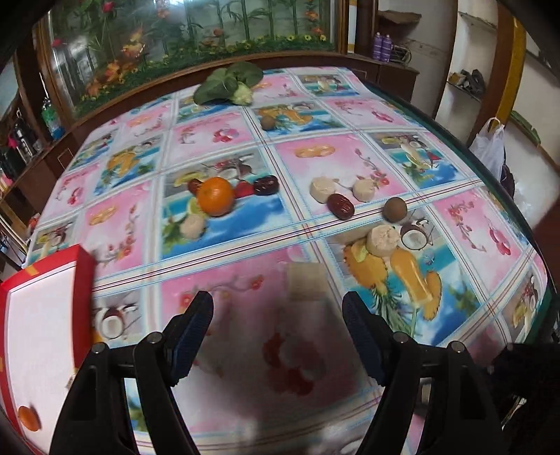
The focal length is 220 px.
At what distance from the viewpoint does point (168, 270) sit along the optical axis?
0.536 ft

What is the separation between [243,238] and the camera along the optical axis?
0.178 metres

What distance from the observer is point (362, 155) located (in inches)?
9.51

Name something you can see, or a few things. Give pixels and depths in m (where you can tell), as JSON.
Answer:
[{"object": "red tray", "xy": [83, 279]}, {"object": "brown round fruit", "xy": [394, 210], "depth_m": 0.169}]

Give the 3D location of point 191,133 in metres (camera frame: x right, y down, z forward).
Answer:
(-0.137, -0.163, 0.294)

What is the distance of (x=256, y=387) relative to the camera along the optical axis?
113mm

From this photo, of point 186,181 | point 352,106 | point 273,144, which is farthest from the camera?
point 352,106

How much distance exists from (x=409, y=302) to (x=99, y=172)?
45.8cm

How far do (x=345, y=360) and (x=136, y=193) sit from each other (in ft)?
0.904

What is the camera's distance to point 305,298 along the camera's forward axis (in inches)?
5.80

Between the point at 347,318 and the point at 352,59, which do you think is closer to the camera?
the point at 347,318

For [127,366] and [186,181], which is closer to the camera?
[127,366]

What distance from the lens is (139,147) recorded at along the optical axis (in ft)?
0.954

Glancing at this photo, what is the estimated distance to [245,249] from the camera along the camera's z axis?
0.172 meters

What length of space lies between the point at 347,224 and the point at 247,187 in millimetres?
104

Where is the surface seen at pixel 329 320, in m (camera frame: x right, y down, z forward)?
(0.035, 0.057, 0.137)

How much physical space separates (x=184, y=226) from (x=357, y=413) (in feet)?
0.636

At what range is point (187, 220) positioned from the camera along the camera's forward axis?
175 mm
